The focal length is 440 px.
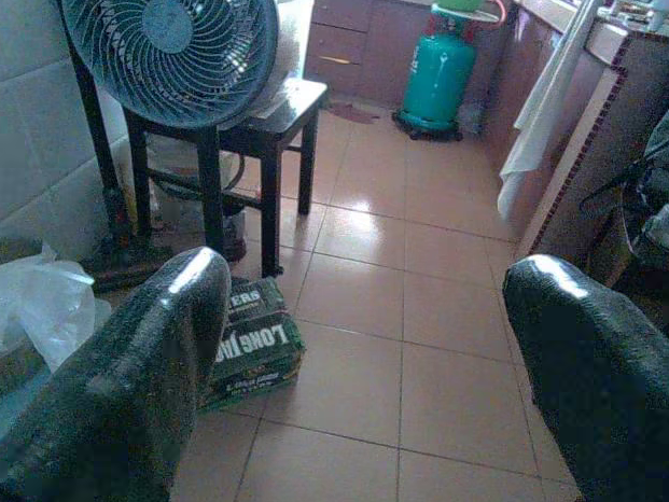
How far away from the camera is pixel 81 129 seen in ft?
3.035

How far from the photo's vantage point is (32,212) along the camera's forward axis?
0.848m

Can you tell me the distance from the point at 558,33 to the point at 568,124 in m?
0.359

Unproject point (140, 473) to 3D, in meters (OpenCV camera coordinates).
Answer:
(-0.028, 0.032, 0.064)

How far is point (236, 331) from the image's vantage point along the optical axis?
0.813 metres

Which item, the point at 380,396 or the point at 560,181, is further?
the point at 560,181

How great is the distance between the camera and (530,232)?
1.242 metres

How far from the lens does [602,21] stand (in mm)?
1049

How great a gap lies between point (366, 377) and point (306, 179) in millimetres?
633

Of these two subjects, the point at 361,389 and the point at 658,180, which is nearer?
the point at 658,180

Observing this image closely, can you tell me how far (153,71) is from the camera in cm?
54.1

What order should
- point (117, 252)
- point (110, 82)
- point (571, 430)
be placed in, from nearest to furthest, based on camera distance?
point (571, 430), point (110, 82), point (117, 252)

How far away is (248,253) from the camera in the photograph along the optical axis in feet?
3.930

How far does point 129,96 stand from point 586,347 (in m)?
0.604

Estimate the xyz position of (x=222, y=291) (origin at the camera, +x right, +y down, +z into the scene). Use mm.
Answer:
(-24, 9, 94)

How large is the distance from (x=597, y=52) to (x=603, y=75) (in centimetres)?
8.7

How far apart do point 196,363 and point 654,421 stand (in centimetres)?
7.2

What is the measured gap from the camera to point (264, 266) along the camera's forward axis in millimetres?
1092

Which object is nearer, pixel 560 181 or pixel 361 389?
pixel 361 389

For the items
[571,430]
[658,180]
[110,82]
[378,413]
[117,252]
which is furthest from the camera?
[117,252]

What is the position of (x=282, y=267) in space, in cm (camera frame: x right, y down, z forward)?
(-13.5, 4.4, 115.4)

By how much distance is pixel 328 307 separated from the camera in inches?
42.10
